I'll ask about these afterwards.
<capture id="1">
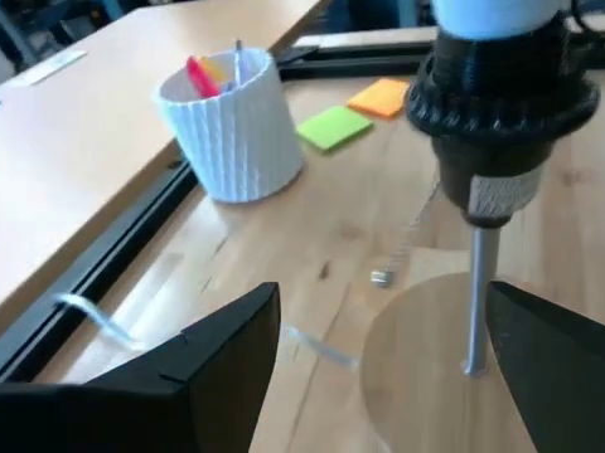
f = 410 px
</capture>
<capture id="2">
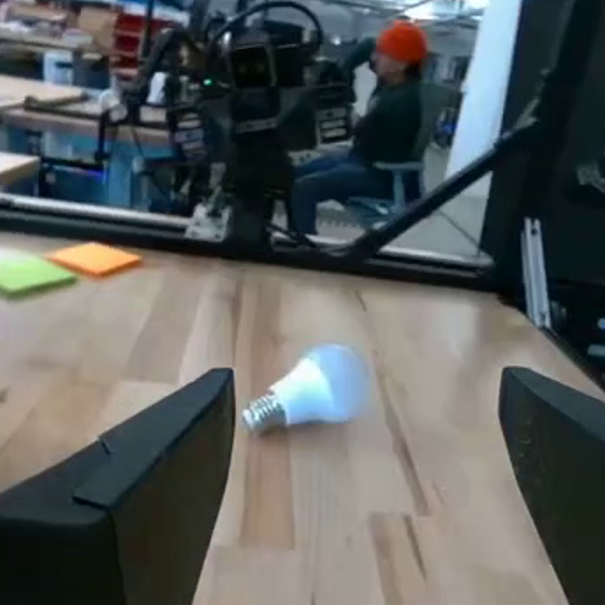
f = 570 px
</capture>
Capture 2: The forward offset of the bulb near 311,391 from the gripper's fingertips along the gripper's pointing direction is 253 mm.
